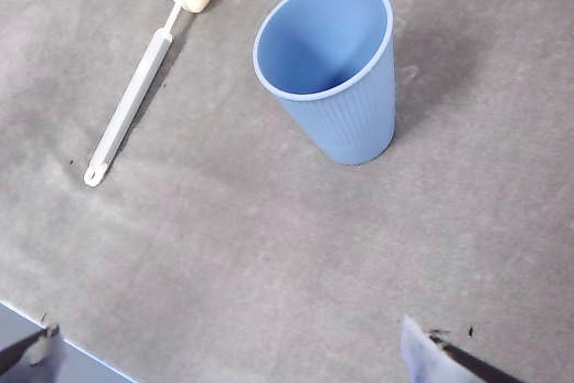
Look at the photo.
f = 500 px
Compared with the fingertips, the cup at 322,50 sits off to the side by six centimetres right.
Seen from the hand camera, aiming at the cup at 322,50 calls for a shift up.
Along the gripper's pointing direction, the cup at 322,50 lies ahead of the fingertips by twenty-six centimetres.
